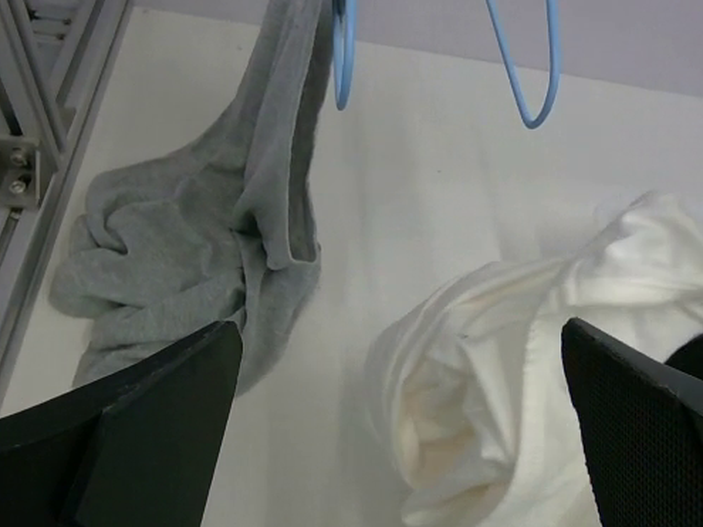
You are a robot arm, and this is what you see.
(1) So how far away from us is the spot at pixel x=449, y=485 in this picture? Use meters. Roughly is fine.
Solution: 0.26m
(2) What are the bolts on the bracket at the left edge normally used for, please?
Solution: Bolts are normally used for fastening parts together.
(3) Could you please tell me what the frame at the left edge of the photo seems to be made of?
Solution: The frame at the left edge seems to be made of metal.
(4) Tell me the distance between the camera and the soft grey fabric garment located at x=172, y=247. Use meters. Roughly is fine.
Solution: 0.47m
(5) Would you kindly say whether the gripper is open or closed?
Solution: The gripper is open.
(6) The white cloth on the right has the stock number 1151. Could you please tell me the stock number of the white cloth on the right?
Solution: The stock number of the white cloth is 1151.
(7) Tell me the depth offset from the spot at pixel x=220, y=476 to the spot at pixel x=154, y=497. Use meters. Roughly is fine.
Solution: -0.31m
